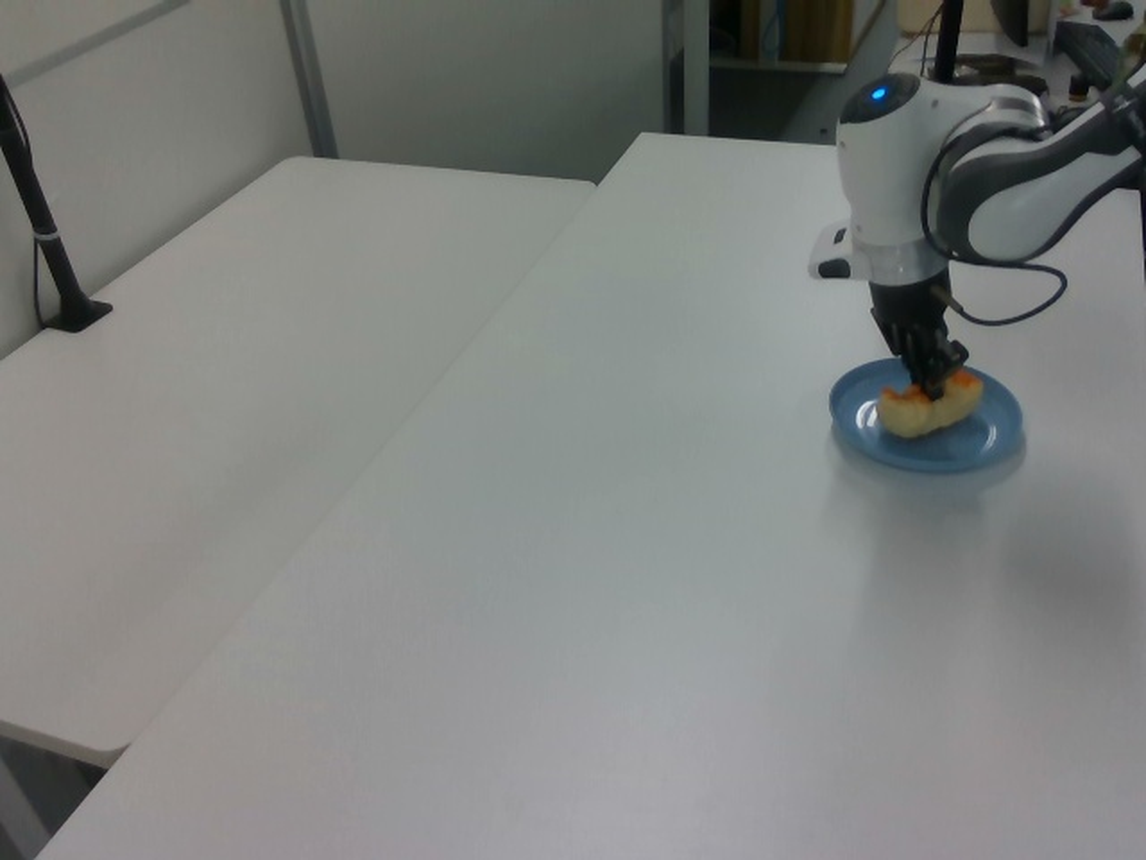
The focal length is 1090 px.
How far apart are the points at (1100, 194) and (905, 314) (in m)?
0.231
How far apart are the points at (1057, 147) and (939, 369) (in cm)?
28.7
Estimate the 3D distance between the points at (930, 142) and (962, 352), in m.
0.223
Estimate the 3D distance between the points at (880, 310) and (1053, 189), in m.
0.247
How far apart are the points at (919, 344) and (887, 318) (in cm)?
5.3
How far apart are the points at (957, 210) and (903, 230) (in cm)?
10.3
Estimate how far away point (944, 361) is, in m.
1.055
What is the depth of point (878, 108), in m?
0.920
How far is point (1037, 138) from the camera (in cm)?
87.7
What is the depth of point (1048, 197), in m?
0.842
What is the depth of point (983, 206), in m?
0.854
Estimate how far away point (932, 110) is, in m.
0.915
